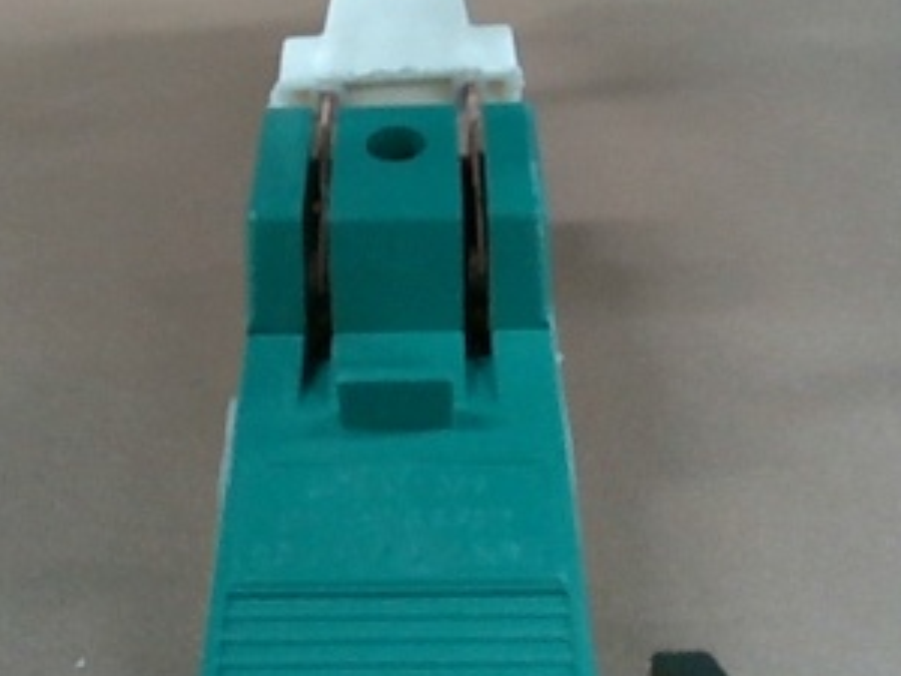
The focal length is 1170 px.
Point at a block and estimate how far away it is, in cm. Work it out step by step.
Pixel: (397, 530)
Edge pixels: (221, 474), (571, 453)
Size in pixels = √((571 - 221)² + (474 - 453)²) = 351 px
Actual size ≈ 4.3 cm
Depth = focal length · actual size / size in pixels = 1170 · 4.3 / 351 = 14.3 cm
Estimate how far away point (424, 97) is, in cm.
18.0
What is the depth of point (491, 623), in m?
0.13
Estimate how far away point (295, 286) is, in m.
0.16
